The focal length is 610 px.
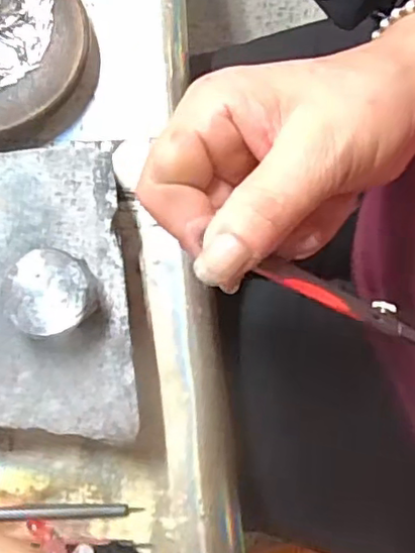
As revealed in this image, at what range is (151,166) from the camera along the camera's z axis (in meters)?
0.21

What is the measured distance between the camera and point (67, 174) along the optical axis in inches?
10.55

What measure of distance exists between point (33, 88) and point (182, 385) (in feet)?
0.55

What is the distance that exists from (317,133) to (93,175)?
11.3 centimetres

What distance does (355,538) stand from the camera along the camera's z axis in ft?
1.48

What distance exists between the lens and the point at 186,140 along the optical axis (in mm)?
206

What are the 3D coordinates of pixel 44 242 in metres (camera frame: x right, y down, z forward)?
(-0.072, -0.016, 0.263)

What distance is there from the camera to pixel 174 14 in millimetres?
328

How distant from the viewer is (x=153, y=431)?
11.84 inches

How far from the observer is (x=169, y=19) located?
1.065 feet

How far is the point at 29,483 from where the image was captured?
29.0 cm

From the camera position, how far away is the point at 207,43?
90.8 centimetres

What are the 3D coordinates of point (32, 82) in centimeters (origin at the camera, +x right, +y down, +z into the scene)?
(-9.2, -10.3, 30.2)

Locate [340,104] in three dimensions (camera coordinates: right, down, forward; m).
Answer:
(0.044, -0.059, 0.203)

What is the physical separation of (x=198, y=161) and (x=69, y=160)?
86mm
